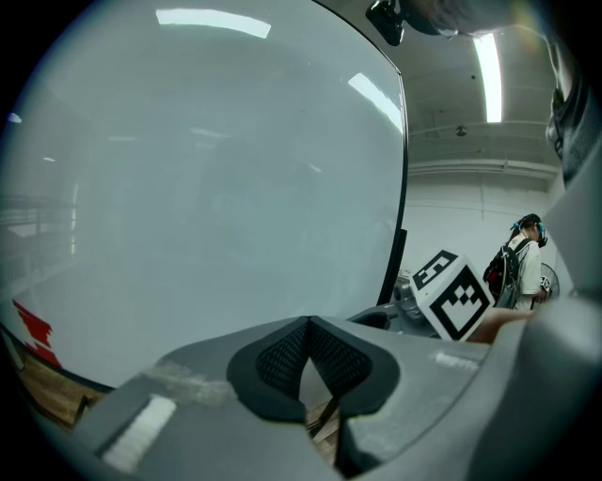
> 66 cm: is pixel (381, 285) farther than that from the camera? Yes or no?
no
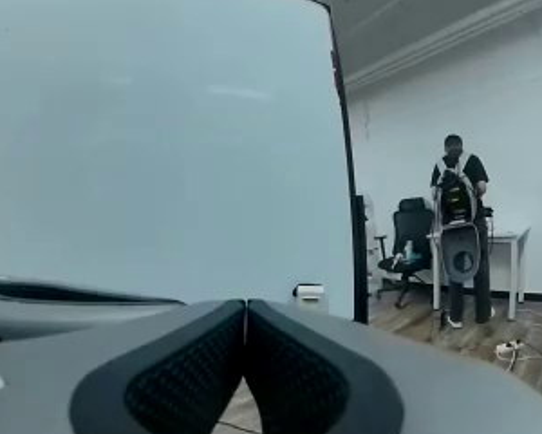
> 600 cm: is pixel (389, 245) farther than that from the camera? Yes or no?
no
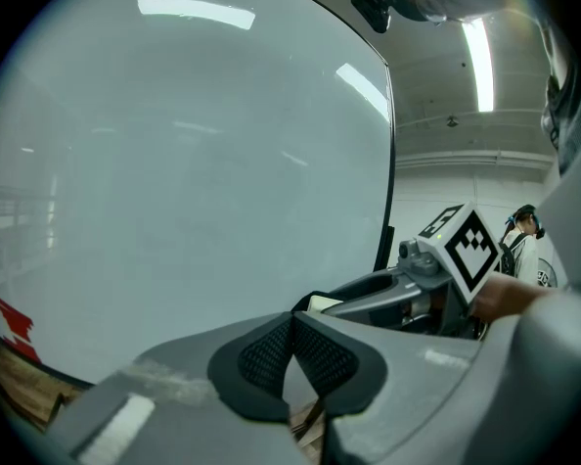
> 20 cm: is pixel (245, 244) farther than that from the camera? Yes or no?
no
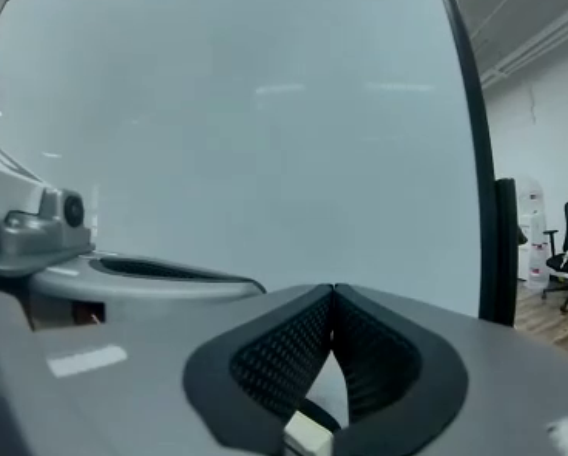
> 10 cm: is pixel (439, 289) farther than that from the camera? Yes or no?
yes
